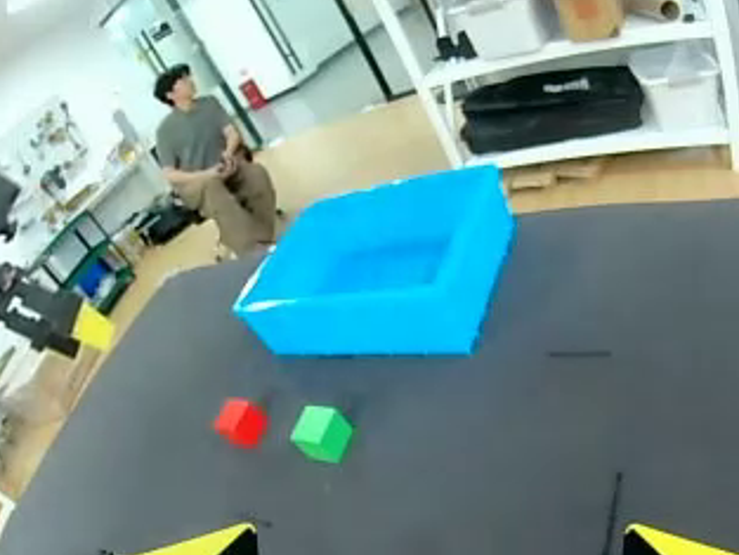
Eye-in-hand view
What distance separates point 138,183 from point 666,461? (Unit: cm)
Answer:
442.7cm
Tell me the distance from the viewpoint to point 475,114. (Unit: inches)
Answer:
74.9in
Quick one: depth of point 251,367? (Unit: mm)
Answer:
518mm
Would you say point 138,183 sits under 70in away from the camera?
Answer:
no
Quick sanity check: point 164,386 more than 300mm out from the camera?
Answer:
yes
